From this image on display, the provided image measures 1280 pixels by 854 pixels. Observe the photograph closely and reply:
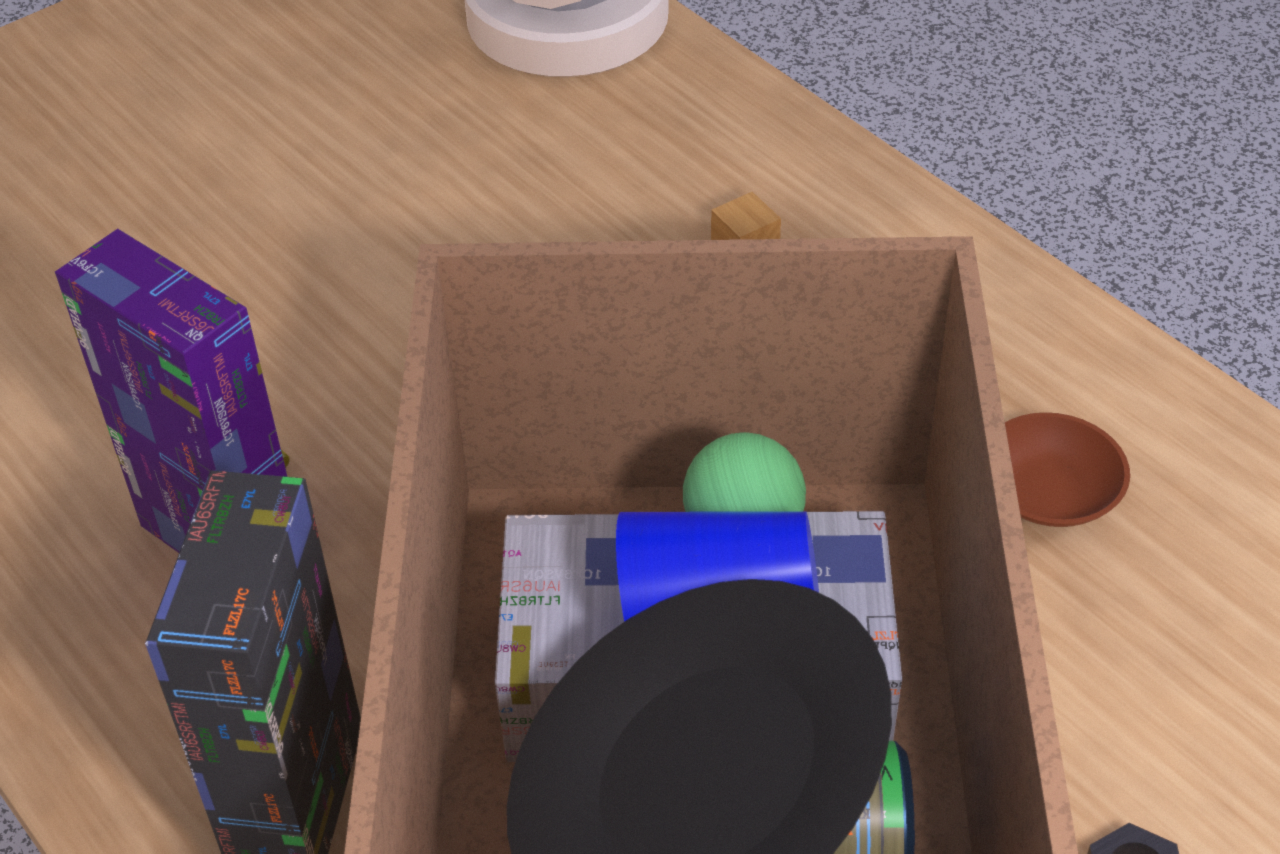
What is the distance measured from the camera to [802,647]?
0.755 meters

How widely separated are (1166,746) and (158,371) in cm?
50.1

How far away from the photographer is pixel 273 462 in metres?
0.920

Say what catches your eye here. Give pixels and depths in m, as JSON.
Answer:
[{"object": "plate", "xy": [709, 731], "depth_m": 0.757}]

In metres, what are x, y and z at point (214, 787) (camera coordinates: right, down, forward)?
(-0.179, 0.152, 0.799)

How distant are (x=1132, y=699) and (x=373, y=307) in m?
0.485

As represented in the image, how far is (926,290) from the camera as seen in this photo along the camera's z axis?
904 millimetres

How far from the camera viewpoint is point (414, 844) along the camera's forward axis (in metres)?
0.790

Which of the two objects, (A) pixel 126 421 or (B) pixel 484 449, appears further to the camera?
(B) pixel 484 449

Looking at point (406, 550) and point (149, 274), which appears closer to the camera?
point (406, 550)

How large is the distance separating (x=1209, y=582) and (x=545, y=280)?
37.0cm

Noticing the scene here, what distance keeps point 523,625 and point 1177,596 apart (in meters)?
0.337

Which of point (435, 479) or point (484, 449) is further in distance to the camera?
point (484, 449)

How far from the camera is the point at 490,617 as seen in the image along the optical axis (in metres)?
0.954

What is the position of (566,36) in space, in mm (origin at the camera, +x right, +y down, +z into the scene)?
(-48, -254, 1233)

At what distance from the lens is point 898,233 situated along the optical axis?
1.147 meters

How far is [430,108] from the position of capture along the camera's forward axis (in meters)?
1.240

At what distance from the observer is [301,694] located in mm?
801
